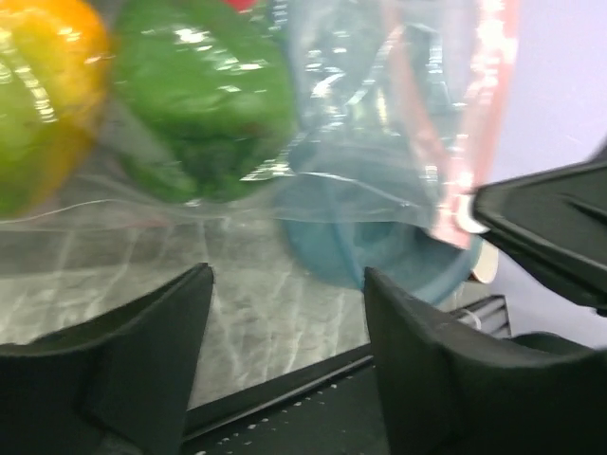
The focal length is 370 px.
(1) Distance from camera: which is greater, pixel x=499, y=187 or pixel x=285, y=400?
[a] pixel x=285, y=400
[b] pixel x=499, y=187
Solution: a
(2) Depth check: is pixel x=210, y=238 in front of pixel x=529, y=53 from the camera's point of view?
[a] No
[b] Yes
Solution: b
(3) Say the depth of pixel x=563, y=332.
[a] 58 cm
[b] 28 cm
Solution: a
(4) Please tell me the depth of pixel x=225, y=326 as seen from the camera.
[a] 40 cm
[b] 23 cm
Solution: b
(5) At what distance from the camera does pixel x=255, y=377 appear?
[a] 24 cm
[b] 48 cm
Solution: a
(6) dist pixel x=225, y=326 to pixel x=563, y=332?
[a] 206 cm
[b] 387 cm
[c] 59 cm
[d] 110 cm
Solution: c
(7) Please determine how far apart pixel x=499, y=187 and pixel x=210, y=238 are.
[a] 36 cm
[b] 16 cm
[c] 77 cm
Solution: b
